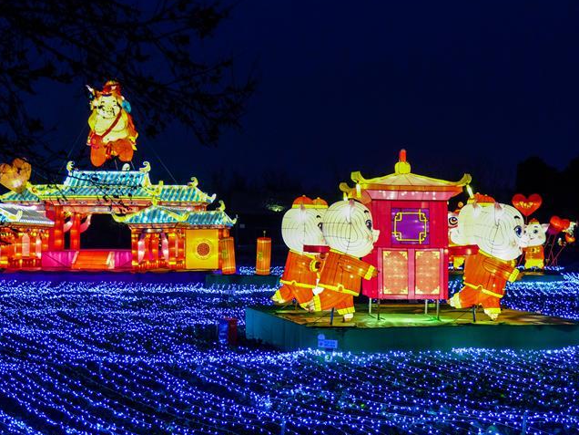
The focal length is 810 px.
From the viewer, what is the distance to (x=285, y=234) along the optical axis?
1163 cm

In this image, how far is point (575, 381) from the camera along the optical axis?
8390 millimetres

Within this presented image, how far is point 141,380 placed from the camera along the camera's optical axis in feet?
27.9

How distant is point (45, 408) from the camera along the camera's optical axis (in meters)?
7.32

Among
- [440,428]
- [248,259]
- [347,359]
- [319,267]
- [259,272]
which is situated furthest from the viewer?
[248,259]

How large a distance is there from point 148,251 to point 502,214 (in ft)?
44.8

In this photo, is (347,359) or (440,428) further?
(347,359)

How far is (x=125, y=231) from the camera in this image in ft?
128

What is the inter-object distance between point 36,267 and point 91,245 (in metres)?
14.9

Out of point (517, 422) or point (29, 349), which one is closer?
point (517, 422)

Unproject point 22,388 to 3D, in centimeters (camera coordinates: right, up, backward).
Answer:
(-263, -168, -811)

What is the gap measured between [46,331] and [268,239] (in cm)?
1033

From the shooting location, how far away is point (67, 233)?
1089 inches

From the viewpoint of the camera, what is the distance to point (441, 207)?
12289 millimetres

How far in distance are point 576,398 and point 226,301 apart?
10.7 metres

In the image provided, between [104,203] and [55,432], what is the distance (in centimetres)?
1581

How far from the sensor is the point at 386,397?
762 cm

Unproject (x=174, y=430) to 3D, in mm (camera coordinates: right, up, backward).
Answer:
(-900, -1669, -6394)

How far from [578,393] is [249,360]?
3.74 meters

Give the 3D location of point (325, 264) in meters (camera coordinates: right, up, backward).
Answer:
(0.49, -0.64, -10.98)

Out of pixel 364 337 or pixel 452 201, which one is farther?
pixel 452 201

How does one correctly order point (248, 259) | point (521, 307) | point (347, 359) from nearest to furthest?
point (347, 359)
point (521, 307)
point (248, 259)

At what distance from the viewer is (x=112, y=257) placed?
23.9 metres
